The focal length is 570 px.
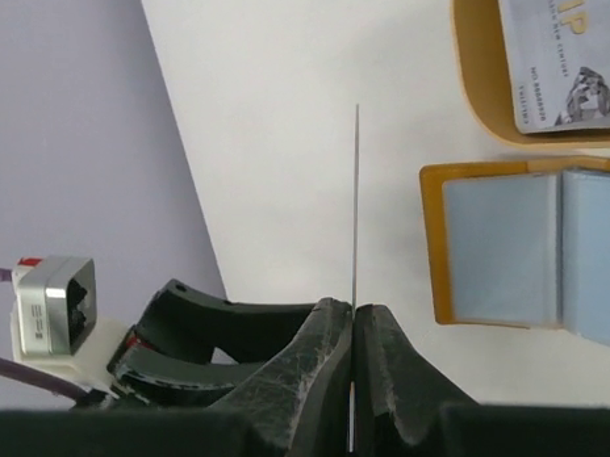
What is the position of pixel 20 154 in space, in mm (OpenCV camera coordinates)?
(-352, -92, 744)

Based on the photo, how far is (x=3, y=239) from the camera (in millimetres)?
735

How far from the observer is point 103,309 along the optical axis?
0.789 meters

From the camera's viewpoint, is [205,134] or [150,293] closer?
[205,134]

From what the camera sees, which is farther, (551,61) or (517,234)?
(517,234)

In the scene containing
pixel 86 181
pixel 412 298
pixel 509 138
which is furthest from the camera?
pixel 86 181

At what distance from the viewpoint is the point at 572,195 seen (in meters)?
0.278

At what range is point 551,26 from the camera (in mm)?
237

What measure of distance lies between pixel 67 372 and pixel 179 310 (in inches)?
2.94

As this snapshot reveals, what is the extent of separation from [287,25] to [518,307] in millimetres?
299

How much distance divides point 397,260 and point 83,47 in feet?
1.824

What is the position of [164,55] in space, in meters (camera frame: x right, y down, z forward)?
(-0.173, -0.217, 0.735)

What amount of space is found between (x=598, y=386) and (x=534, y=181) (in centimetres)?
12.9

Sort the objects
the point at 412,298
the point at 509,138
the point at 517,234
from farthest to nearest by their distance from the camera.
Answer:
the point at 412,298 > the point at 517,234 > the point at 509,138

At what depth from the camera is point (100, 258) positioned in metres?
0.787

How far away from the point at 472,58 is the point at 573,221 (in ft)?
0.324

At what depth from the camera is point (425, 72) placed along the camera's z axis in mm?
358

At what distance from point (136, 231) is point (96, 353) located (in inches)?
20.16

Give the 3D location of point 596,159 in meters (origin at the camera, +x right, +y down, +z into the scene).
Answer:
(0.146, -0.035, 0.270)

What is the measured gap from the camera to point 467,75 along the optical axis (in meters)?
0.277

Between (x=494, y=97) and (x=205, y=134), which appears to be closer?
(x=494, y=97)

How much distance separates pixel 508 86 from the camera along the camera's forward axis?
0.915 feet

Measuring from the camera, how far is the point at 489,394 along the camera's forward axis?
40.0cm
